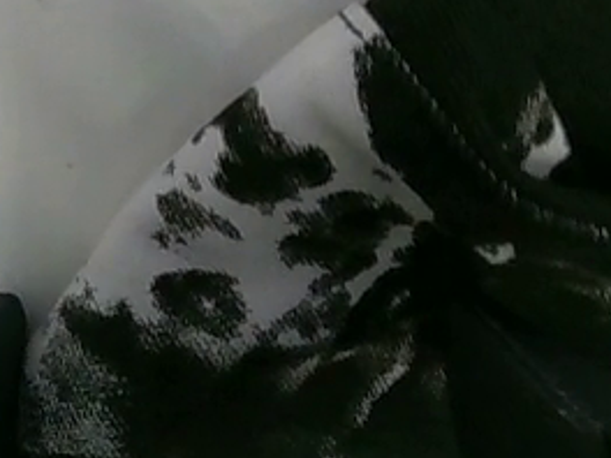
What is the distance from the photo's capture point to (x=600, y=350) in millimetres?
119

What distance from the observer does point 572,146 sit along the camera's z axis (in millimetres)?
122

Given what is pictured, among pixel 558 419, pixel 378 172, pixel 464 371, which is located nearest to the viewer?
pixel 558 419

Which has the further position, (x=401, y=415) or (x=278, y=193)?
(x=401, y=415)

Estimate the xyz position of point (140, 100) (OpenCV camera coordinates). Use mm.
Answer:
(-25, -20, 137)

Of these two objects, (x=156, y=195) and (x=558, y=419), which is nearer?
(x=558, y=419)

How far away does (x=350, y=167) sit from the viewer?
11.3 cm

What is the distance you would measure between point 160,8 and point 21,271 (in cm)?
4.8

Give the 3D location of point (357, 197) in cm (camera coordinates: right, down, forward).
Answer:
(0.7, -0.4, 11.6)

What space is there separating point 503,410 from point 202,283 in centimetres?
4.2

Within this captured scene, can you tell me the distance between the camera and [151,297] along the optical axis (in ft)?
0.402

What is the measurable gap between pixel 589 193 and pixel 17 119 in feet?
0.272

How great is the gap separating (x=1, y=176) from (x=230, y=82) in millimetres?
39

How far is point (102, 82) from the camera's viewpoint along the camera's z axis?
0.135 meters

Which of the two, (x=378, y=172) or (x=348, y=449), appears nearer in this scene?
(x=378, y=172)

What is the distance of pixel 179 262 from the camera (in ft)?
0.394

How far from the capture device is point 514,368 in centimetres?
11.0

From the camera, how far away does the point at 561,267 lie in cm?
11.6

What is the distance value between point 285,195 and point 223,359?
2.8 cm

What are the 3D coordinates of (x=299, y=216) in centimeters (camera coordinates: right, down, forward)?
(-0.1, -0.2, 11.7)

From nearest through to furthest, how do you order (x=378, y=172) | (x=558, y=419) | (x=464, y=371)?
(x=558, y=419) → (x=378, y=172) → (x=464, y=371)

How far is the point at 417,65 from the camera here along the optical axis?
0.108 meters
